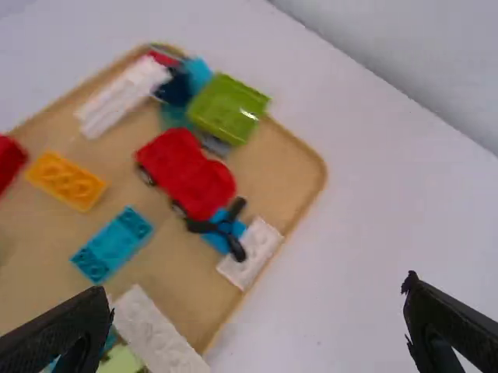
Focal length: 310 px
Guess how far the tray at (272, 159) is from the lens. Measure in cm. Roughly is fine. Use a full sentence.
The camera sees the tray at (272, 159) at a depth of 34 centimetres.
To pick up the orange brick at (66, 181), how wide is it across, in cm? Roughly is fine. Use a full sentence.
To grasp the orange brick at (66, 181), the gripper must open about 3 centimetres.
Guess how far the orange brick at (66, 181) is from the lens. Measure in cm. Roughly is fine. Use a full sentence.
The distance between the lens and the orange brick at (66, 181) is 26 centimetres.
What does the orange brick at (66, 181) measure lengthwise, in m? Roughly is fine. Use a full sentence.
A ruler laid along the orange brick at (66, 181) would read about 0.07 metres.
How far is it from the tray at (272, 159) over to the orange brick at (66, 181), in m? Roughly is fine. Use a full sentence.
As the crow flies, the tray at (272, 159) to the orange brick at (66, 181) is 0.20 metres.
